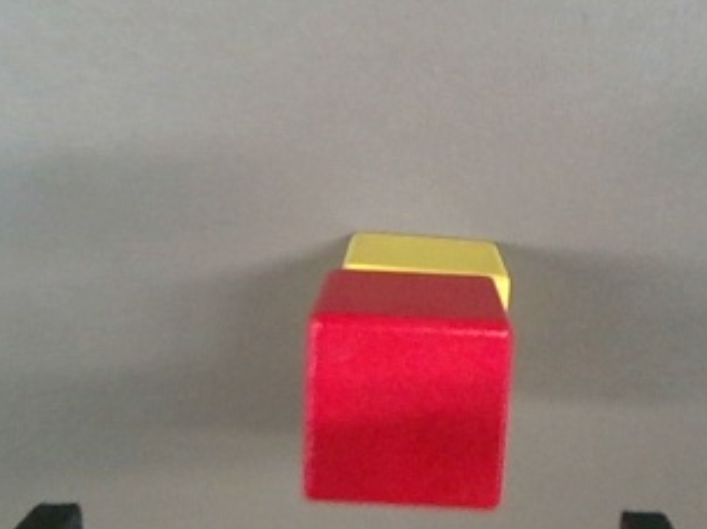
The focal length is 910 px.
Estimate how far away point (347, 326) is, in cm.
21.9
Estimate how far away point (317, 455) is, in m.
0.22
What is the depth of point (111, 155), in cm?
31.3
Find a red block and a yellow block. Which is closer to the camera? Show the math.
Red block: at (410, 352), depth: about 22.0 cm
Yellow block: at (373, 249), depth: about 29.4 cm
Comparison: 22.0 < 29.4
Closer: red block
